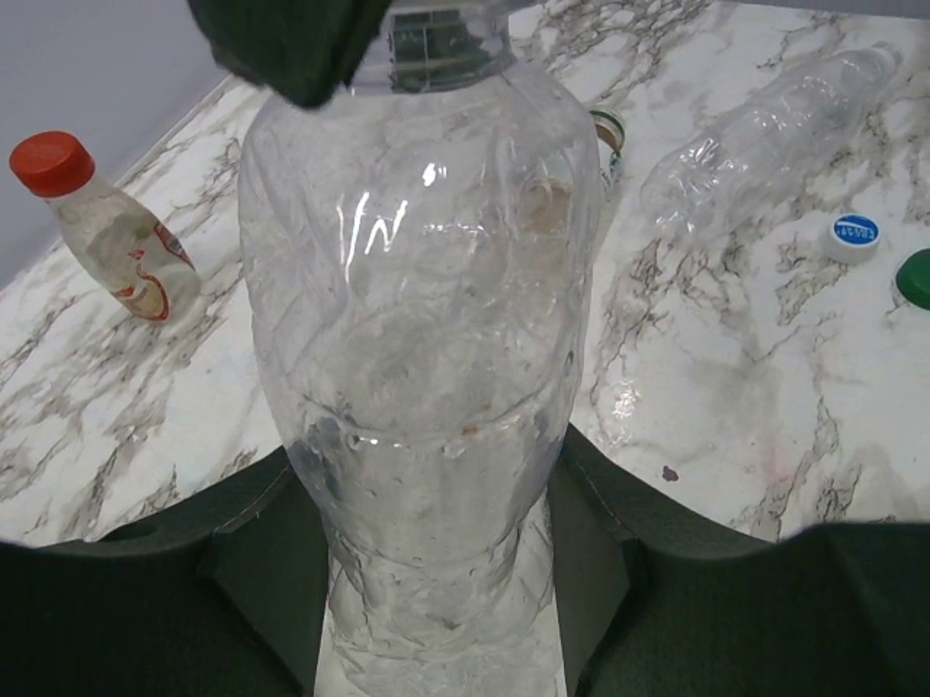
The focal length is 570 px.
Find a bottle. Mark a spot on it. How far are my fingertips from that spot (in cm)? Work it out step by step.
Where the fingertips would meet: at (443, 427), depth: about 14.9 cm
Bottle: at (111, 233), depth: about 38.5 cm
Ahead = object depth - fingertip depth = 38.5 - 14.9 = 23.6 cm
Right of the fingertips: about -23.8 cm
Down from the fingertips: about -10.3 cm
Straight-line distance = sqrt(ahead^2 + right^2 + down^2) = sqrt(23.6^2 + (-23.8)^2 + (-10.3)^2) = 35.1 cm
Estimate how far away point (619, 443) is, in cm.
32.9
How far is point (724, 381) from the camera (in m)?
0.34
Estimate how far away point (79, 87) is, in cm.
52.5
